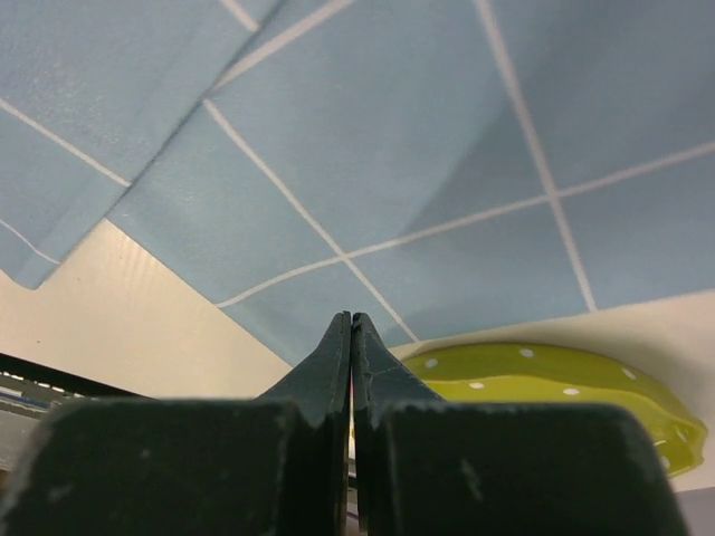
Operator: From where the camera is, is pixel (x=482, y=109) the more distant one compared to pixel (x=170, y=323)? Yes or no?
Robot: no
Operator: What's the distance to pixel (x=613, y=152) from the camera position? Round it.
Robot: 13 cm
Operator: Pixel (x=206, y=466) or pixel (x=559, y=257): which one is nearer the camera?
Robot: pixel (x=206, y=466)
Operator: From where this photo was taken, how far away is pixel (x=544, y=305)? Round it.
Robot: 19 cm
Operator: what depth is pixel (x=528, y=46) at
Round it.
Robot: 11 cm
